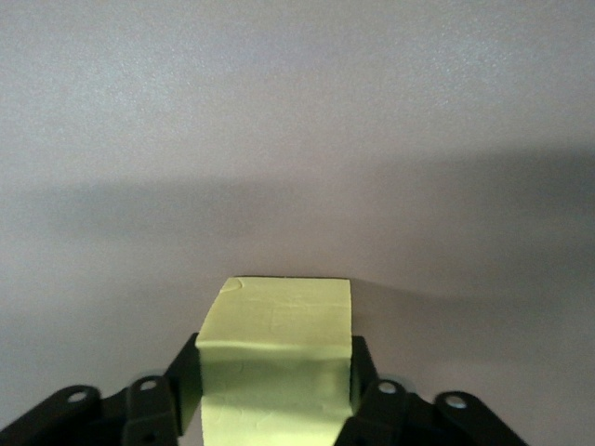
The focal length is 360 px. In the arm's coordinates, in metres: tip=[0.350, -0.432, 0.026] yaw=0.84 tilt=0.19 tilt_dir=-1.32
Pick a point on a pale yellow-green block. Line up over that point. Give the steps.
Pale yellow-green block: pixel (273, 341)
Going straight down, the gripper lands at: (277, 363)
Error right in the image: about 0.003 m
Error up in the image: about 0.025 m
Image right, in the arm's axes = (cos(yaw), sin(yaw)) = (cos(0.84), sin(0.84)) = (0.667, 0.745)
Image up, in the arm's axes = (-sin(yaw), cos(yaw)) = (-0.745, 0.667)
Move = error right * image right + error up * image up = 0.003 * (0.667, 0.745) + 0.025 * (-0.745, 0.667) = (-0.017, 0.019) m
New position = tip + move = (0.350, -0.432) + (-0.017, 0.019) = (0.333, -0.413) m
Distance to move = sqrt((-0.017)^2 + 0.019^2) = 0.025 m
Lined up already (within 0.02 m)? 0.025 >= 0.02, so no
